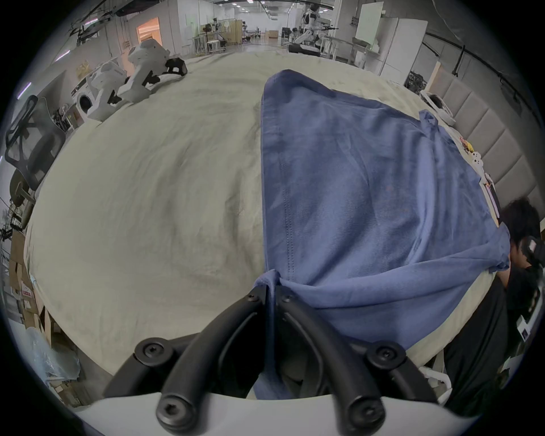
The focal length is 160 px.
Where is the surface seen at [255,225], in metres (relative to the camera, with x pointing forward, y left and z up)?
(0.115, 0.012, -0.005)

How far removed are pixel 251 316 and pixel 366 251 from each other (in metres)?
0.096

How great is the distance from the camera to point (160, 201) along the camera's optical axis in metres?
0.118

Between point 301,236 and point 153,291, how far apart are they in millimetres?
116

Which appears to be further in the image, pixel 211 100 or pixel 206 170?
pixel 211 100

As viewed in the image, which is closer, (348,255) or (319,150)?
(348,255)

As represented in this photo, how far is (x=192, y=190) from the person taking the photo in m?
0.124

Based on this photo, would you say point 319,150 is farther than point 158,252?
Yes

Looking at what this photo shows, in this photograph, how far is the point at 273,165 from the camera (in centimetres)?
13.5

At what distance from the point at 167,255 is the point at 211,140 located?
4.86 inches

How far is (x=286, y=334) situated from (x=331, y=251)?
6.4 centimetres

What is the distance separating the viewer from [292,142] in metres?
0.147

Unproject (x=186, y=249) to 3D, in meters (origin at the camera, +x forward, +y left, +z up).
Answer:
(0.103, 0.061, -0.022)

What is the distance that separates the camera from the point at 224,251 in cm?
10.7

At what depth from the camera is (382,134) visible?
0.177 metres

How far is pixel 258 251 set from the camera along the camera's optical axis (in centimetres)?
11.0

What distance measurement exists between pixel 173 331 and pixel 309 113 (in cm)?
26.2

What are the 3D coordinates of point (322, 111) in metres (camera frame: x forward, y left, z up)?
(0.181, -0.068, 0.146)

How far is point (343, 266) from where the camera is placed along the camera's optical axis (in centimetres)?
10.7

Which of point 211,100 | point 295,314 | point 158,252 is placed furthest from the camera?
point 211,100

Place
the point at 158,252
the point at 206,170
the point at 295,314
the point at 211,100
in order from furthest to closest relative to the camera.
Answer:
the point at 211,100
the point at 206,170
the point at 158,252
the point at 295,314

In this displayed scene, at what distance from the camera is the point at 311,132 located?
15.6cm

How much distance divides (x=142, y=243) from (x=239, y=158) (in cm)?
11.2
